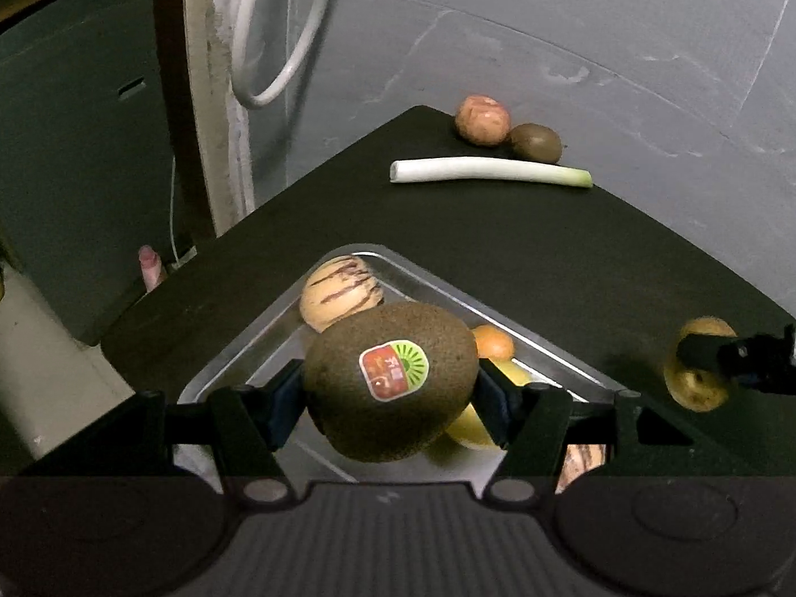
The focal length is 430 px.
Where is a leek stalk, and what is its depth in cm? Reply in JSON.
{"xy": [490, 170], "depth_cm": 42.9}
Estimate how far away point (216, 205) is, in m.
0.74
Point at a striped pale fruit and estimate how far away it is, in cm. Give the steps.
Pixel: (341, 292)
Edges: (298, 309), (372, 273)
Apparent size = √((372 - 298)² + (309 - 273)²) = 82 px
True size ≈ 5.3 cm
Distance from the camera = focal length × true size / apparent size = 430 × 5.3 / 82 = 27.8 cm
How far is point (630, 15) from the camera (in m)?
0.34
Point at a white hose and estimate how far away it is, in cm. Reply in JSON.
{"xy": [246, 11], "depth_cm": 35.9}
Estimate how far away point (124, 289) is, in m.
1.03
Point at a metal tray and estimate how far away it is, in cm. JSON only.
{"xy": [431, 273], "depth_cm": 32.3}
